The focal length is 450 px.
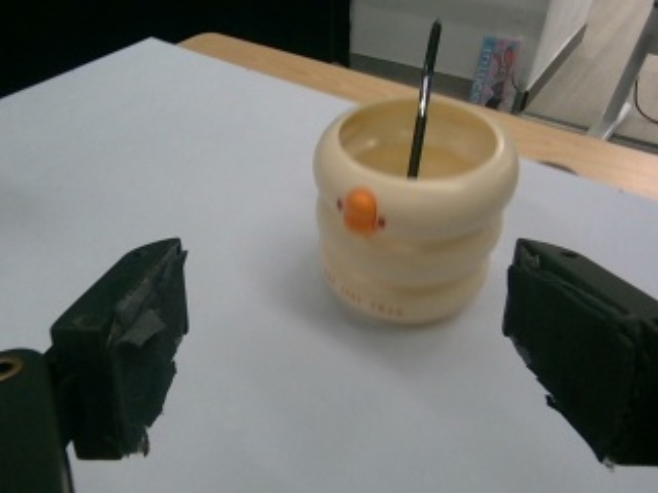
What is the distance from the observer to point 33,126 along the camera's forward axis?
1.463ft

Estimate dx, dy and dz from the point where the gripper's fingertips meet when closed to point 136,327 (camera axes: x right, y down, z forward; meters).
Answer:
(-0.035, 0.007, -0.039)

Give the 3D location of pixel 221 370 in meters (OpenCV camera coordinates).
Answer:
(-0.060, 0.069, 0.246)

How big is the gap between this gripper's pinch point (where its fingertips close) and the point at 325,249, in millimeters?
151

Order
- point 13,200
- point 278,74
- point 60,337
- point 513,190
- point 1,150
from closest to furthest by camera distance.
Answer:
point 60,337 < point 513,190 < point 13,200 < point 1,150 < point 278,74

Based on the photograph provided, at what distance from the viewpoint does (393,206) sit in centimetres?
19.9

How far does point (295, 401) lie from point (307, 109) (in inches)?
12.17

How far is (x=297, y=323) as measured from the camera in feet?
0.878

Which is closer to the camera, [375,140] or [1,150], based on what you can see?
[375,140]

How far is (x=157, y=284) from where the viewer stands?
82mm

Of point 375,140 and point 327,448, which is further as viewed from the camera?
point 375,140

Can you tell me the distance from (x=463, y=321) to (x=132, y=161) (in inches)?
12.29

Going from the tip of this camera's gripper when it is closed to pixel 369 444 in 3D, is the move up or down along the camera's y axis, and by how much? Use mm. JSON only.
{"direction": "down", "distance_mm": 89}

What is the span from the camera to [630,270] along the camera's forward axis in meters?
0.290

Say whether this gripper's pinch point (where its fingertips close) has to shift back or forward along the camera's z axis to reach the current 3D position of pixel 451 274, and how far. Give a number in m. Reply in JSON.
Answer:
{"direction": "forward", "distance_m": 0.120}

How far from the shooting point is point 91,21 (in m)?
1.159

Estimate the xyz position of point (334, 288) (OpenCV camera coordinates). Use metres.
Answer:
(0.003, 0.025, 0.265)

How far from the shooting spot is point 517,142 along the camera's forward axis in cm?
43.0

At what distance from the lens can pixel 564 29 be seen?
1.693 m

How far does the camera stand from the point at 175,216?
33.9 cm

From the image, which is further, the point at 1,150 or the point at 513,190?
the point at 1,150

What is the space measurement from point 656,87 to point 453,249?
200.7 centimetres

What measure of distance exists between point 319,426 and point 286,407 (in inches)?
0.77

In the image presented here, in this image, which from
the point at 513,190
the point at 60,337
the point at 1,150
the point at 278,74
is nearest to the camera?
the point at 60,337

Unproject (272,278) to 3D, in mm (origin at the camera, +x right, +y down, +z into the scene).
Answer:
(-37, 21, 293)

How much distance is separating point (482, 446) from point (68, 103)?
0.513m

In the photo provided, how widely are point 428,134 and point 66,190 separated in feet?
0.982
